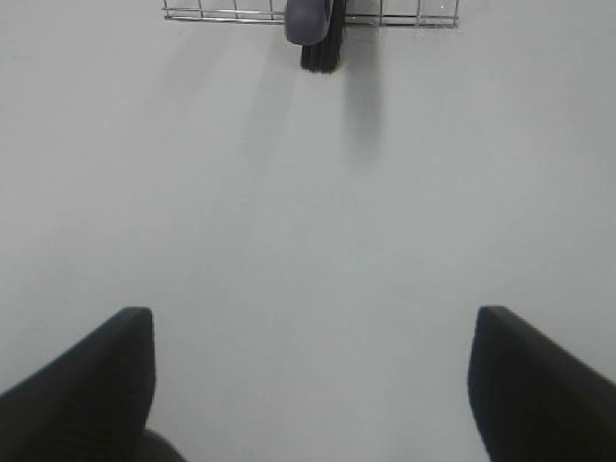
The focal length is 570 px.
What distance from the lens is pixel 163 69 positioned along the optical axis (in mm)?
526

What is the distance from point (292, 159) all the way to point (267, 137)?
33 mm

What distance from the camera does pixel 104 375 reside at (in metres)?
0.10

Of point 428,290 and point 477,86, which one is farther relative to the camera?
point 477,86

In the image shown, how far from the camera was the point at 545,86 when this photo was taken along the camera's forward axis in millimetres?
490

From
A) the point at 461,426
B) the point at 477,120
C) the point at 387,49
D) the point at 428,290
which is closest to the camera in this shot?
the point at 461,426

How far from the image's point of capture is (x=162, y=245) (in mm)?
409

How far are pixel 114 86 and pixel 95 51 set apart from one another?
0.06m

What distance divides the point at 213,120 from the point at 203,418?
0.820 ft

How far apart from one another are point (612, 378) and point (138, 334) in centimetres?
32.0

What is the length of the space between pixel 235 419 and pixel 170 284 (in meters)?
0.10

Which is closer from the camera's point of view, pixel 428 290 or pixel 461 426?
pixel 461 426

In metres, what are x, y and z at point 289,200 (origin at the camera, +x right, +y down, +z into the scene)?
(-0.014, -0.023, 0.429)

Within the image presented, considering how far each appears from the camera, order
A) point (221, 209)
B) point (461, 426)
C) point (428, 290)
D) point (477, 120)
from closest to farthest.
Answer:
point (461, 426)
point (428, 290)
point (221, 209)
point (477, 120)

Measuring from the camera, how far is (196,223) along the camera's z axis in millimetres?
420

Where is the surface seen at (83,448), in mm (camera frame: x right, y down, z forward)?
(-34, 33, 88)

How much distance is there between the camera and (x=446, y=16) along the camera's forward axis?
0.56m

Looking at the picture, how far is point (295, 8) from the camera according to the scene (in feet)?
1.13

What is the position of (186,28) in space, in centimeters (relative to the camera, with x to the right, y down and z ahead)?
(-12.2, -20.3, 56.3)

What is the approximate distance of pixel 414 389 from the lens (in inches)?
13.47

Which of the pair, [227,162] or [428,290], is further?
[227,162]

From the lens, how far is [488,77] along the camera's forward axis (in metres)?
0.50

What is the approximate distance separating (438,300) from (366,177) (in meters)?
0.12
